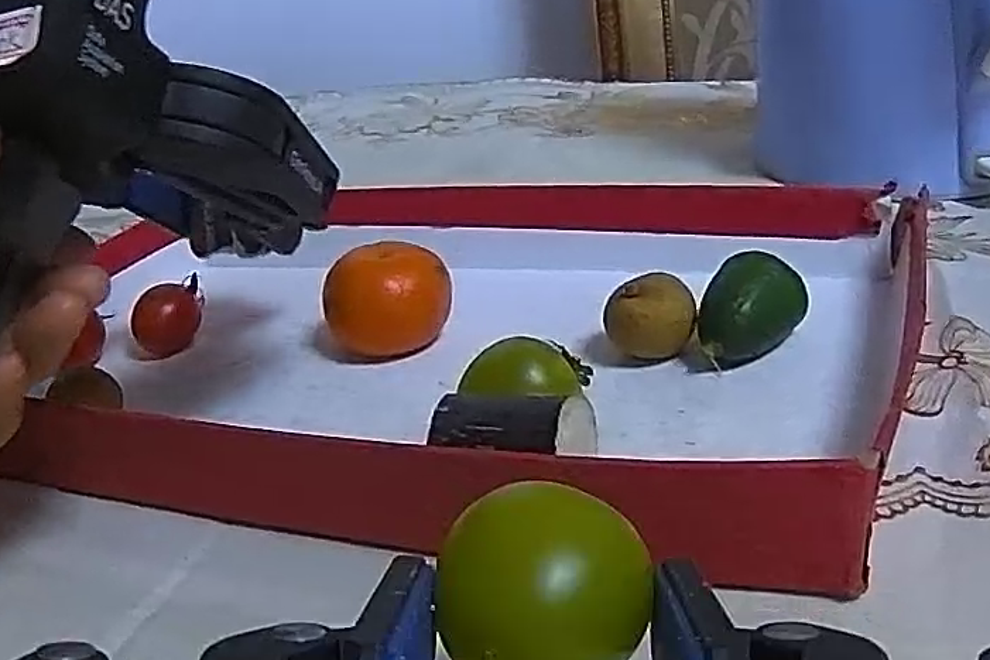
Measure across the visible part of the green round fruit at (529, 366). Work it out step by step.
True size ≈ 3.3 cm
Edge pixels: (468, 366), (586, 366)
Size in pixels = 586 − 468 = 118 px
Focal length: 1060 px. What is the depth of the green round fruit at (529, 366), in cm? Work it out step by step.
Depth = focal length × true size ÷ size in pixels = 1060 × 3.3 ÷ 118 = 29.6 cm
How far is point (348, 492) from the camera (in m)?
0.25
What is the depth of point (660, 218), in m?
0.40
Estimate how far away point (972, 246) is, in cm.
40.9
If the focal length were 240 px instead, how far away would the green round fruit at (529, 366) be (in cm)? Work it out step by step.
Depth = focal length × true size ÷ size in pixels = 240 × 3.3 ÷ 118 = 6.7 cm
